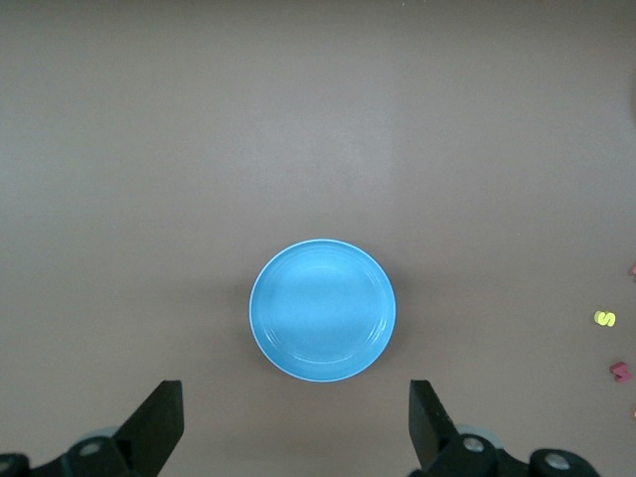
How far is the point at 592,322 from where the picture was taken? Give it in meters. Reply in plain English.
The point at 592,322 sits 0.547 meters from the camera.

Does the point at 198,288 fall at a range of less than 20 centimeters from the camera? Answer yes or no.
no

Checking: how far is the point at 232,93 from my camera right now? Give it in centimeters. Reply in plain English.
The depth of the point at 232,93 is 51.2 centimeters.

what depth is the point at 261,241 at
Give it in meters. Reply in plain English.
From the lens, the point at 261,241 is about 0.534 meters away.

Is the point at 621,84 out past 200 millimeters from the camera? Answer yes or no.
yes

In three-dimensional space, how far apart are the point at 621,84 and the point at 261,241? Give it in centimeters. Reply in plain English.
The Euclidean distance from the point at 621,84 to the point at 261,241 measures 53.0 centimeters.

